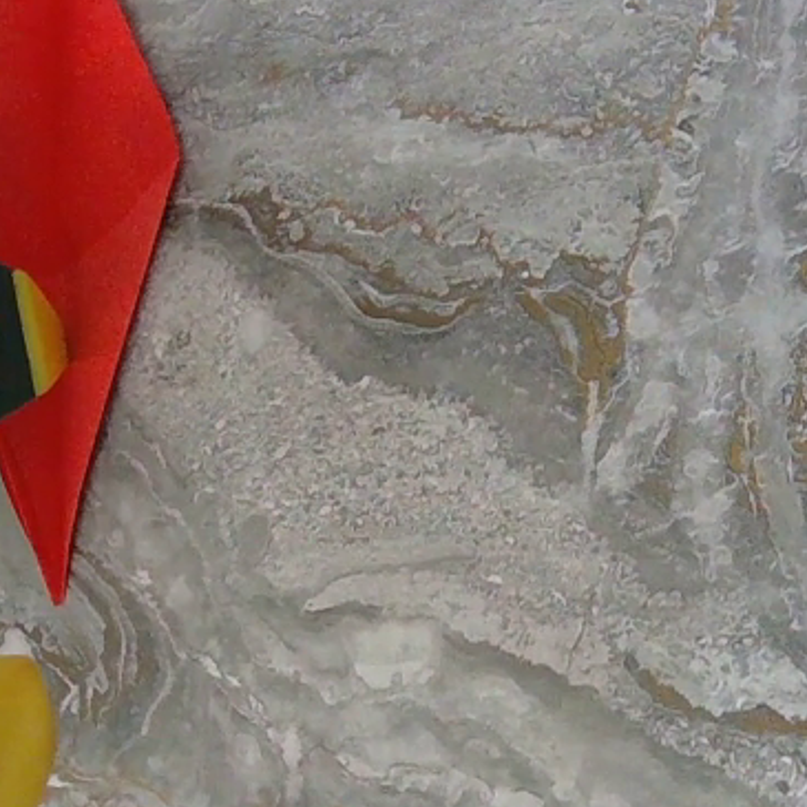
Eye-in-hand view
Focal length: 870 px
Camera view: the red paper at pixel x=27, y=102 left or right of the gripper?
left
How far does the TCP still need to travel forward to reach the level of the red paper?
8 inches
